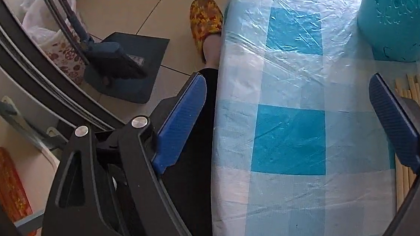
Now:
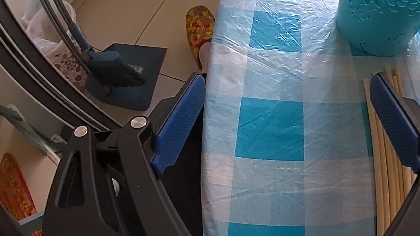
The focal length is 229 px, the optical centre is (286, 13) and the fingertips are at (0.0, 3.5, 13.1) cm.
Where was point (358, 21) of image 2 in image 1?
[384, 24]
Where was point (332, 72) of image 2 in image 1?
[355, 78]
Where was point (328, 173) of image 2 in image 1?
[350, 187]
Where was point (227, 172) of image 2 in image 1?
[242, 188]
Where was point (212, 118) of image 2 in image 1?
[225, 127]
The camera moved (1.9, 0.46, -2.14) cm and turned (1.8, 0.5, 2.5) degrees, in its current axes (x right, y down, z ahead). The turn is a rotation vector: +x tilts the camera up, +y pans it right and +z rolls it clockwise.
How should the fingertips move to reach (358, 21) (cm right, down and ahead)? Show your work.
Same point in image 1: (384, 24)
Lens distortion: too large to triangulate
Depth by eye ≈ 22.8 cm
Right of the camera ≈ 7.4 cm
Down from the camera ≈ 0.9 cm
Offset = (right, down, depth) - fingertips = (7.4, 0.9, 22.8) - (0.0, 3.5, 13.1) = (7.4, -2.6, 9.7) cm
Between the fingers? no
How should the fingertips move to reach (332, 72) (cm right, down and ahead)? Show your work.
Same point in image 1: (355, 78)
Lens distortion: too large to triangulate
Depth by eye ≈ 22.3 cm
Right of the camera ≈ 4.7 cm
Down from the camera ≈ 6.0 cm
Offset = (right, down, depth) - fingertips = (4.7, 6.0, 22.3) - (0.0, 3.5, 13.1) = (4.7, 2.5, 9.2) cm
Between the fingers? no
